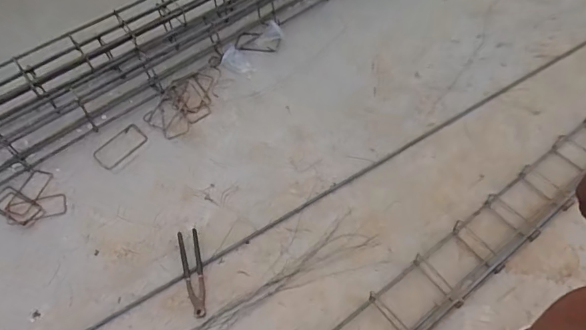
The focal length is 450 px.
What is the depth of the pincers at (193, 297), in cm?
113.6
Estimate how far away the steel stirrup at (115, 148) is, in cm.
137.9
